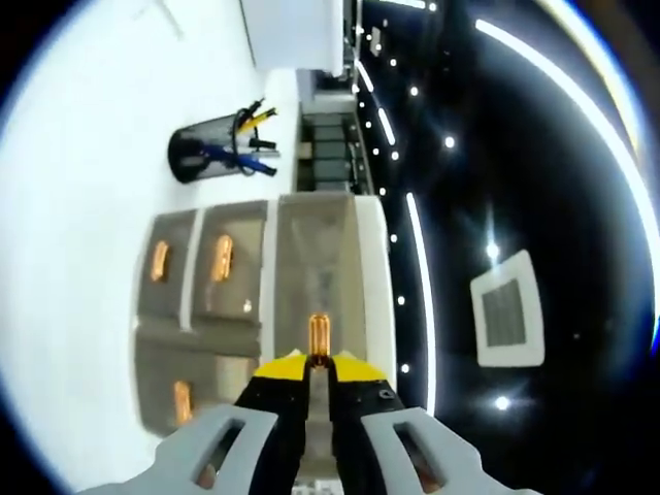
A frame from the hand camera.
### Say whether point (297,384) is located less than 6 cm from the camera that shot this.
Nope

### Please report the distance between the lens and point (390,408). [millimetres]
Looks like 60 mm.

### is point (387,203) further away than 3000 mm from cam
Yep

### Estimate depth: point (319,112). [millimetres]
Looks like 5720 mm.

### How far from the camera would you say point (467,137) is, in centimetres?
The camera is 212.8 cm from point (467,137).

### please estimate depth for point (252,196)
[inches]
It's about 20.2 in away.

